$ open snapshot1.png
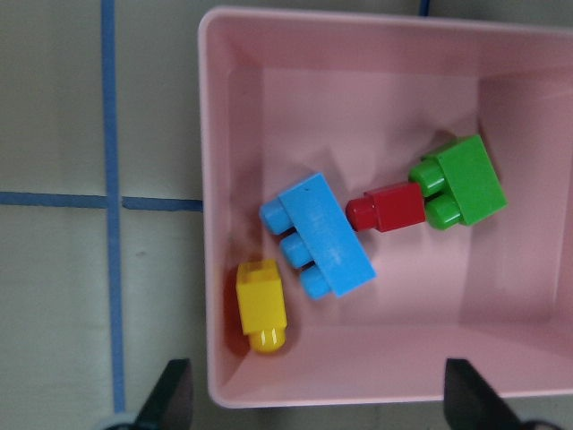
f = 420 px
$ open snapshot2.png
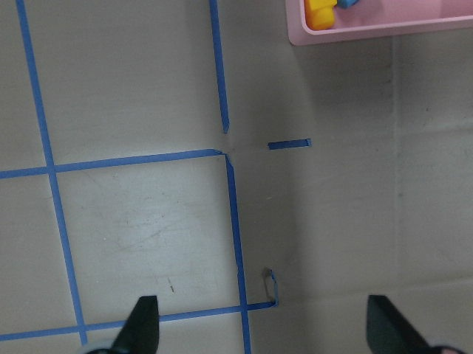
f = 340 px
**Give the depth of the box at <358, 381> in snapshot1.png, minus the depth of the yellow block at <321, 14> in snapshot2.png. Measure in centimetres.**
-10.4 cm

